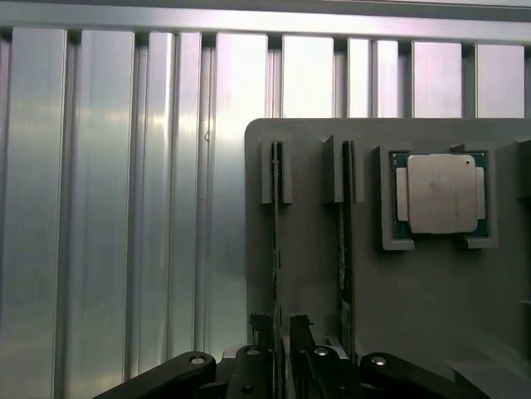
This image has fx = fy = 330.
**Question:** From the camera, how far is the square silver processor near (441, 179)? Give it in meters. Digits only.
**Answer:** 0.174

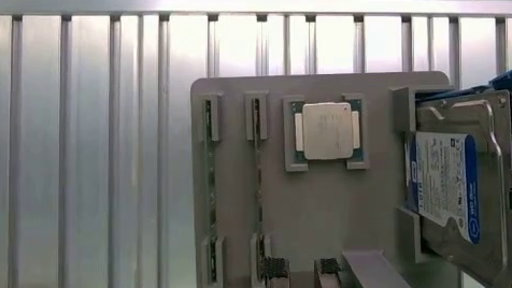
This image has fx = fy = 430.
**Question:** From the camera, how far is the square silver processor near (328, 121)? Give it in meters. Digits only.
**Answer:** 0.324

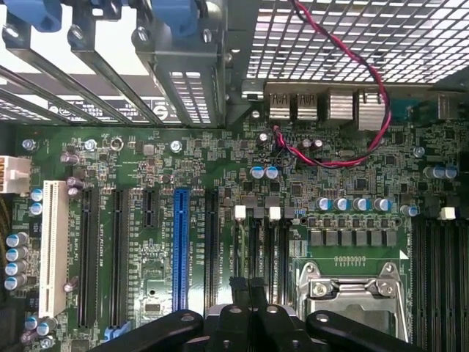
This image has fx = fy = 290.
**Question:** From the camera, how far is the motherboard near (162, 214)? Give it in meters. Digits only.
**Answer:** 0.196

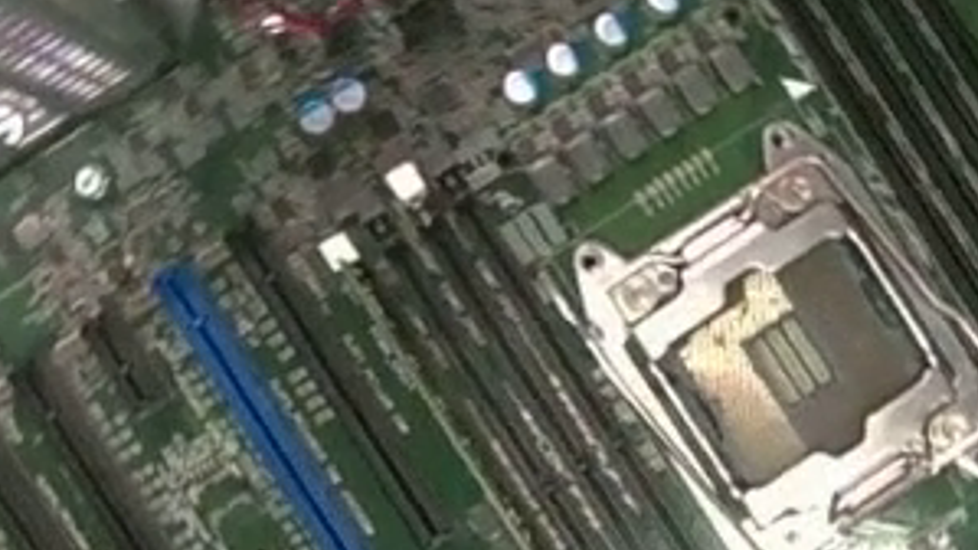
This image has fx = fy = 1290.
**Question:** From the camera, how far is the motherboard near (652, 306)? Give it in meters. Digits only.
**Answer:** 0.311

